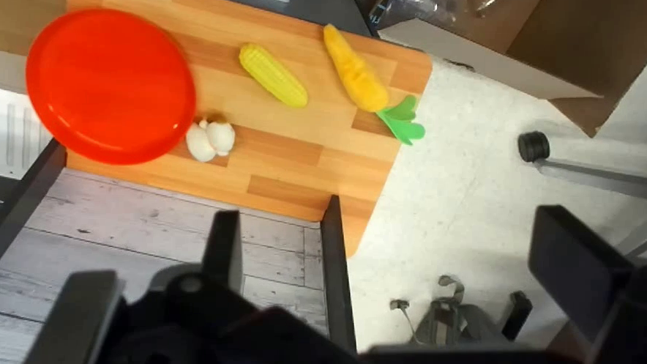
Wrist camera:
Question: Work out how far the spot at (187, 10) is from the camera's viewpoint. Tell me briefly.
Answer: Maybe 548 millimetres.

Question: Which object has the greater depth, the round orange-red plate or the spot at (393, 249)? Tell me briefly. (Use 'None' if it's out of view.)
Answer: The more distant is the spot at (393, 249).

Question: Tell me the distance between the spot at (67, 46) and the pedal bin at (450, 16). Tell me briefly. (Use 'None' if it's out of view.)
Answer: None

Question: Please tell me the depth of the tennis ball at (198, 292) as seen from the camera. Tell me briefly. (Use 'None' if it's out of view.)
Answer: None

